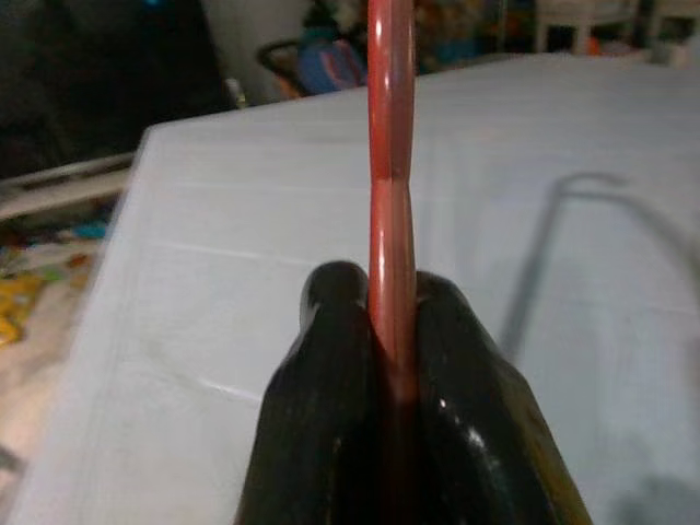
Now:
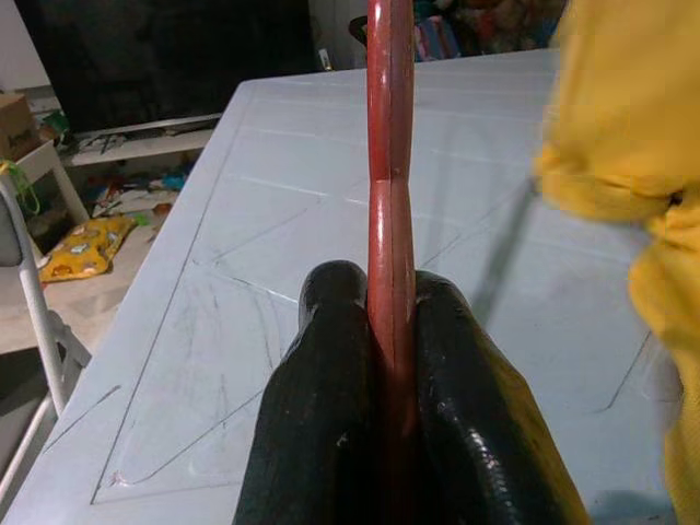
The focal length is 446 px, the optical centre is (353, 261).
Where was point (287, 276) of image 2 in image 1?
[235, 364]
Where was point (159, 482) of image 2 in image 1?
out of view
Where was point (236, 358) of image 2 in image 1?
[193, 482]
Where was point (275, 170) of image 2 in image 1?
[202, 231]
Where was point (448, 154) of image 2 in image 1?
hidden
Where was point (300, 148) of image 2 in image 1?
[226, 202]
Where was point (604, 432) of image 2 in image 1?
[595, 508]
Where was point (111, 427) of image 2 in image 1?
out of view
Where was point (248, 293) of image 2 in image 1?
[195, 393]
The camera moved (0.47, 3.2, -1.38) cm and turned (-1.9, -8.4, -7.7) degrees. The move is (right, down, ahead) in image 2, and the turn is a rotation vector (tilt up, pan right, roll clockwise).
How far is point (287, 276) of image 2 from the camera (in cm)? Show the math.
Same point in image 1: (235, 364)
Lens distortion: small
With the camera's turn undone = (235, 364) rotated by (1.9, 8.4, 7.7) degrees = (292, 334)
Shift in y = 334 - 276 = 58 px
Pixels from centre = 334 - 261 = 73 px
Depth = (focal length × move down - pixels from centre × move ahead) / shift = (446 × 3.2 - 73 × (-1.38)) / 58 = (1427.2 - (-100.74)) / 58 = 1527.94 / 58 = 26.3 cm
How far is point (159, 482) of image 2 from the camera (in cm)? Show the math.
Same point in image 1: out of view, so can't triangulate
Depth by eye ≈ 16.1 cm
